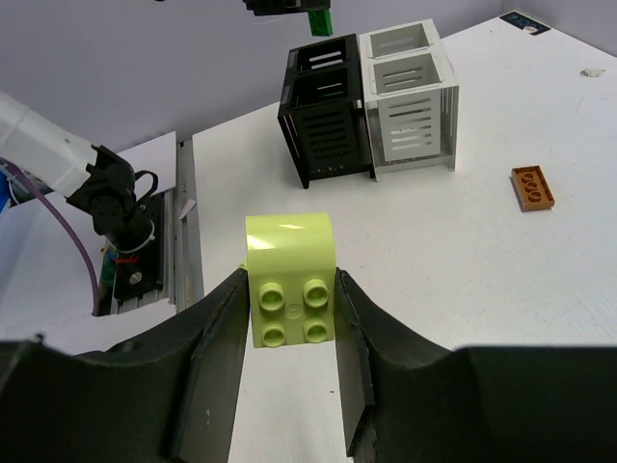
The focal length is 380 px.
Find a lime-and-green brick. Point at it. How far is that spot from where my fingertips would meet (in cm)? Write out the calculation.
Where the fingertips would meet: at (292, 279), depth ≈ 14.9 cm
Lime-and-green brick: at (290, 255), depth ≈ 13.4 cm
Ahead = object depth - fingertip depth = 13.4 - 14.9 = -1.5 cm
Right of the fingertips ≈ 0.0 cm
Down from the fingertips ≈ -1.0 cm
Distance = √(ahead² + right² + down²) = √((-1.5)² + 0.0² + (-1.0)²) = 1.8 cm
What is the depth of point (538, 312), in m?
0.371
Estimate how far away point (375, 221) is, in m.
0.499
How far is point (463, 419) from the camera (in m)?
0.037
